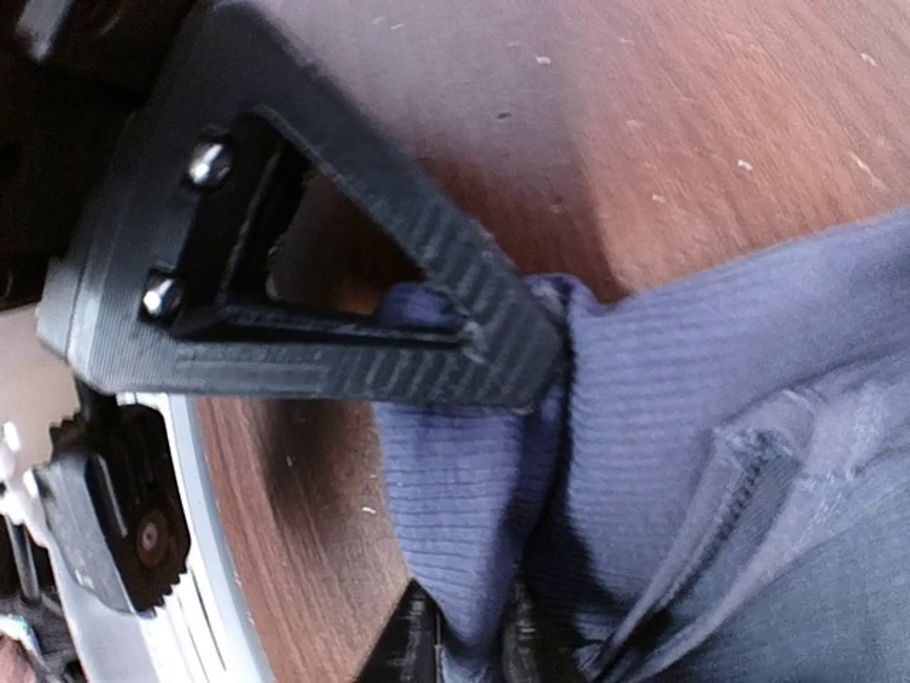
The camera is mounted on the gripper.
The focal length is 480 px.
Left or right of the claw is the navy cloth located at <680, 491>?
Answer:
It's right for the navy cloth located at <680, 491>.
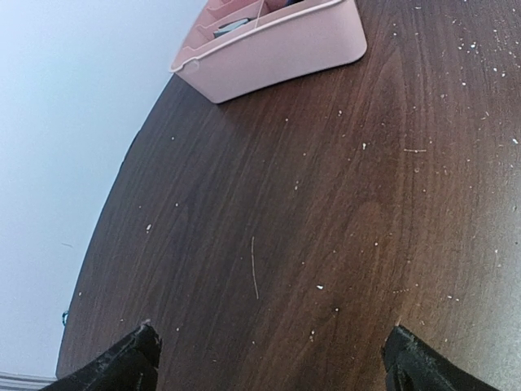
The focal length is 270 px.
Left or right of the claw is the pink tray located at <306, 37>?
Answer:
It's right for the pink tray located at <306, 37>.
